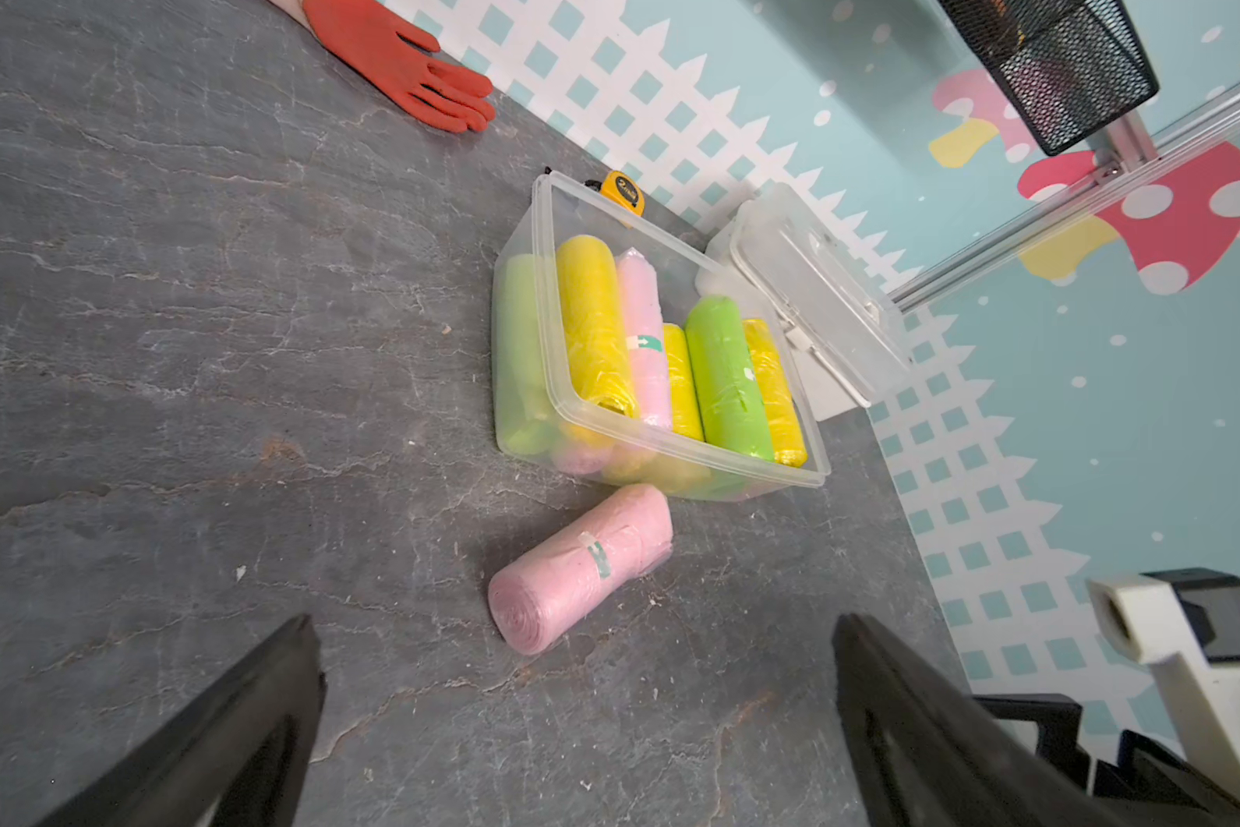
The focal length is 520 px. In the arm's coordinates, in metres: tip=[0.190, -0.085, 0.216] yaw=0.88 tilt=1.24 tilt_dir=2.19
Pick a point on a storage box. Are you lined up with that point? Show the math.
Storage box: at (561, 432)
Going straight down, the gripper lands at: (287, 745)
Error right in the picture ~ 0.096 m
Error up in the picture ~ 0.148 m
Picture right, in the arm's axes = (cos(yaw), sin(yaw)) = (cos(0.88), sin(0.88)) = (0.637, 0.771)
Picture up, in the arm's axes = (-sin(yaw), cos(yaw)) = (-0.771, 0.637)
Move = error right * picture right + error up * picture up = 0.096 * (0.637, 0.771) + 0.148 * (-0.771, 0.637) = (-0.053, 0.168) m
Goal = tip + move = (0.190, -0.085) + (-0.053, 0.168) = (0.137, 0.083) m
Distance to move = sqrt((-0.053)**2 + 0.168**2) = 0.176 m
Lined up (within 0.02 m)? 0.176 >= 0.02, so no
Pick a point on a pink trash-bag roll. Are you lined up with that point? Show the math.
Pink trash-bag roll: at (613, 542)
Going straight down, the gripper lands at: (287, 745)
Error right in the picture ~ 0.147 m
Error up in the picture ~ 0.100 m
Picture right, in the arm's axes = (cos(yaw), sin(yaw)) = (cos(0.88), sin(0.88)) = (0.637, 0.771)
Picture up, in the arm's axes = (-sin(yaw), cos(yaw)) = (-0.771, 0.637)
Move = error right * picture right + error up * picture up = 0.147 * (0.637, 0.771) + 0.100 * (-0.771, 0.637) = (0.017, 0.177) m
Goal = tip + move = (0.190, -0.085) + (0.017, 0.177) = (0.207, 0.092) m
Distance to move = sqrt(0.017**2 + 0.177**2) = 0.178 m
Lined up (within 0.02 m)? 0.178 >= 0.02, so no
